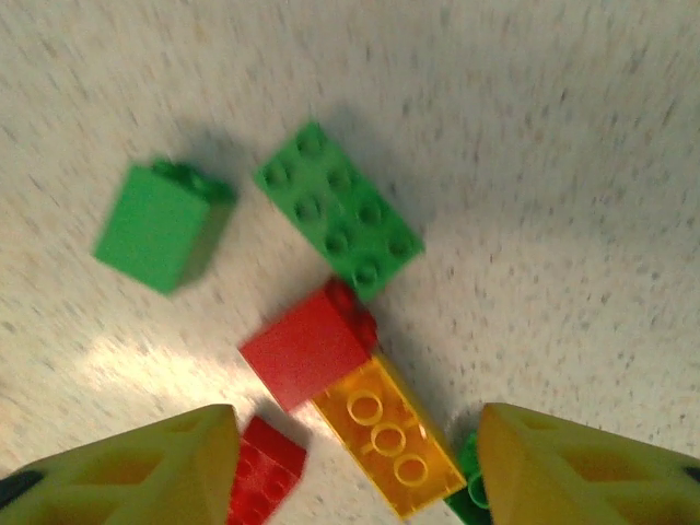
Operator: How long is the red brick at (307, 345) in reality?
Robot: 2 in
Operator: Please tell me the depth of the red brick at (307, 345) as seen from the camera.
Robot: 6 in
